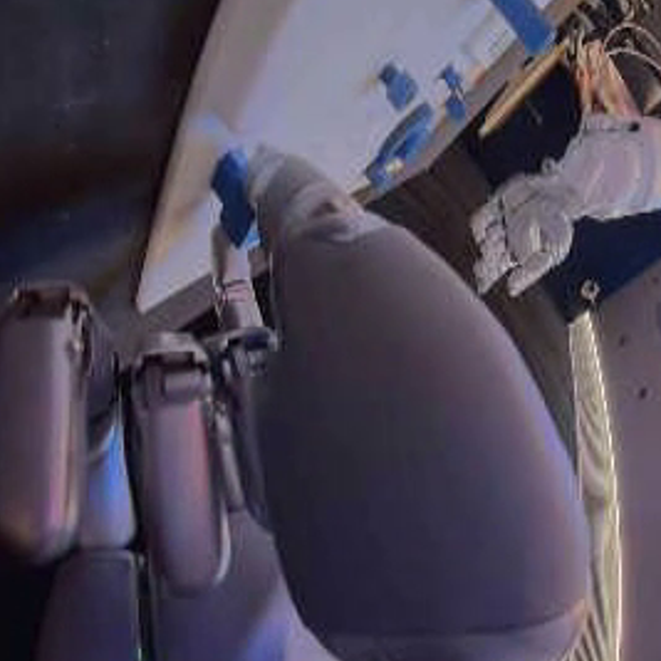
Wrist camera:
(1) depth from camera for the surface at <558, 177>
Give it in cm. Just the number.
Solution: 35.2
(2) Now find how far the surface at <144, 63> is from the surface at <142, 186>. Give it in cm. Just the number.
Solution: 4.4
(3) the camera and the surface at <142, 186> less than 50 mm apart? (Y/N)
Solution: N.
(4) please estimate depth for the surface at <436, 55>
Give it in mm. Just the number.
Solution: 172
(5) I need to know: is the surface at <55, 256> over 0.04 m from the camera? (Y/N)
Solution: Y.
